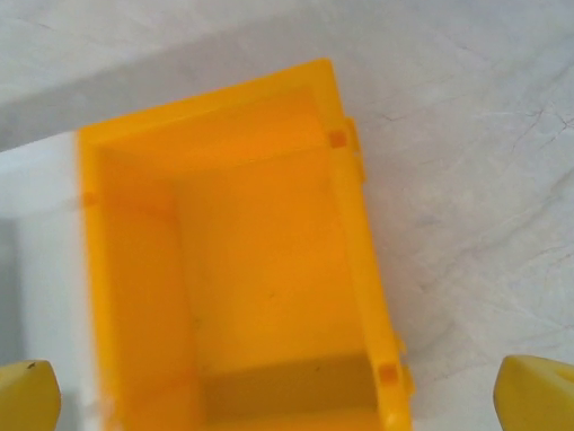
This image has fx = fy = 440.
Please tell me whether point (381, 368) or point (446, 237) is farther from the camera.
The farther one is point (446, 237).
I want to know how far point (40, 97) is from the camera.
The camera is 30.4 centimetres from point (40, 97).
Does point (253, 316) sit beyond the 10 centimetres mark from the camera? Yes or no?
Yes.
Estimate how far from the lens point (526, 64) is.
It's 23.4 centimetres away.
